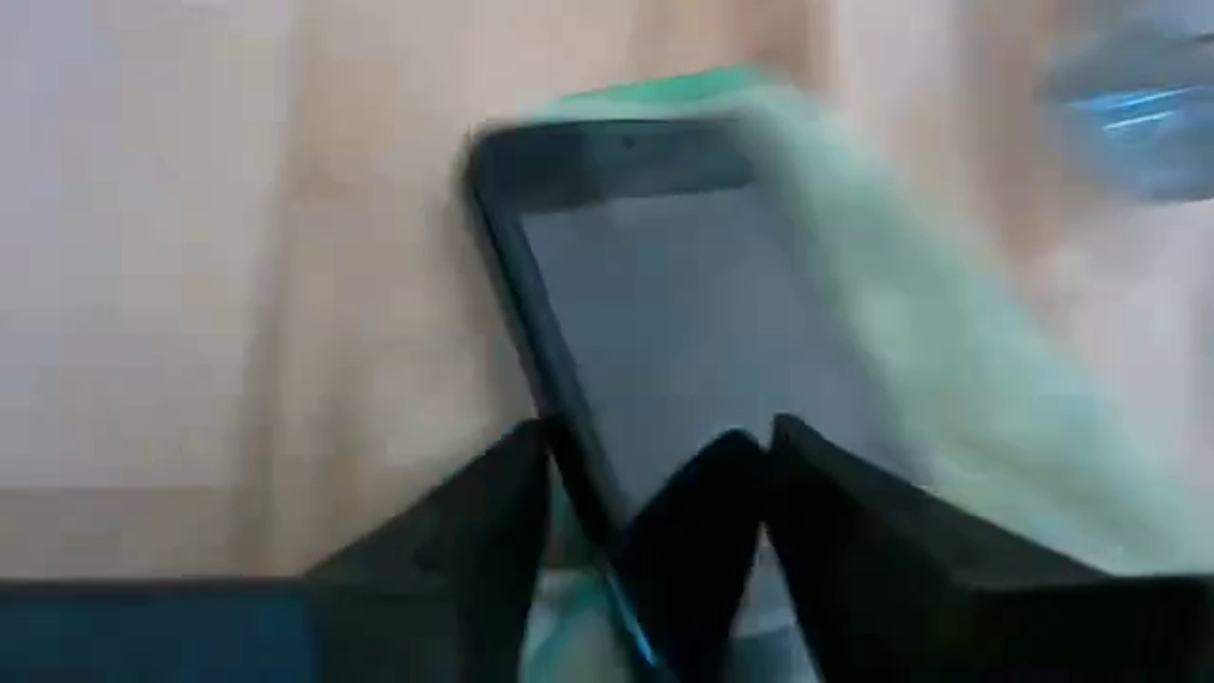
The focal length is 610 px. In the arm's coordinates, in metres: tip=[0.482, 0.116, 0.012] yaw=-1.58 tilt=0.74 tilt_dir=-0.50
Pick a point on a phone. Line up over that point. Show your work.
Phone: pixel (662, 302)
Where the gripper would land: (667, 443)
Offset right in the picture ≈ -0.002 m
Offset up in the picture ≈ 0.026 m
Picture right, in the arm's axes = (cos(yaw), sin(yaw)) = (cos(-1.58), sin(-1.58)) = (-0.009, -1.000)
Picture up, in the arm's axes = (-sin(yaw), cos(yaw)) = (1.000, -0.009)
Move = offset right × picture right + offset up × picture up = -0.002 × (-0.009, -1.000) + 0.026 × (1.000, -0.009) = (0.026, 0.002) m
New position = tip + move = (0.482, 0.116) + (0.026, 0.002) = (0.508, 0.118) m
Length of the move = √(0.026² + 0.002²) = 0.026 m
Already lined up (within 0.02 m)? 0.026 ≥ 0.02, so no
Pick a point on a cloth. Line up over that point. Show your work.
Cloth: pixel (911, 342)
Where the gripper would land: (667, 443)
Offset right in the picture ≈ 0.067 m
Offset up in the picture ≈ 0.028 m
Picture right, in the arm's axes = (cos(yaw), sin(yaw)) = (cos(-1.58), sin(-1.58)) = (-0.009, -1.000)
Picture up, in the arm's axes = (-sin(yaw), cos(yaw)) = (1.000, -0.009)
Move = offset right × picture right + offset up × picture up = 0.067 × (-0.009, -1.000) + 0.028 × (1.000, -0.009) = (0.027, -0.067) m
New position = tip + move = (0.482, 0.116) + (0.027, -0.067) = (0.509, 0.049) m
Length of the move = √(0.027² + (-0.067)²) = 0.072 m
Already lined up (within 0.02 m)? 0.072 ≥ 0.02, so no
